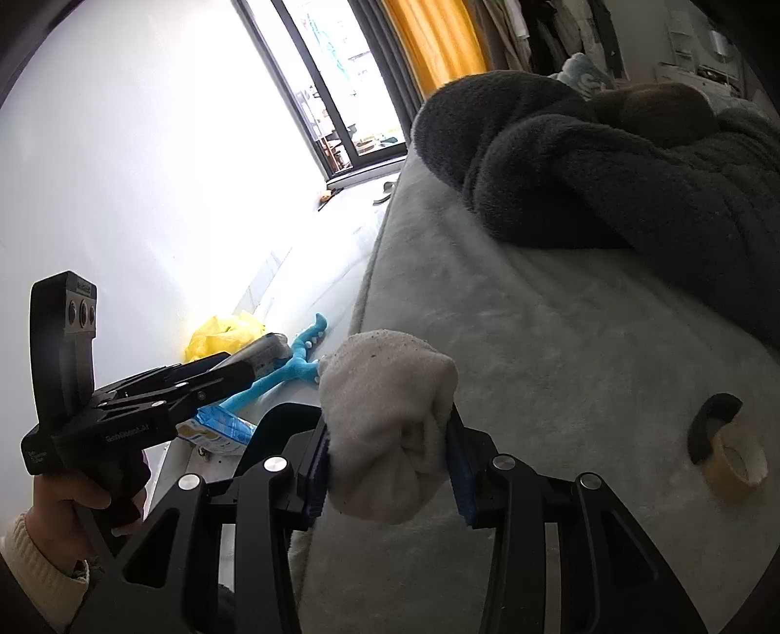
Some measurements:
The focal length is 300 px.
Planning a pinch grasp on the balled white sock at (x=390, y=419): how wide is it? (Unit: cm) 4.0cm
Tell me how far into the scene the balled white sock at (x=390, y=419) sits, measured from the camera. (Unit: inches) 3.4in
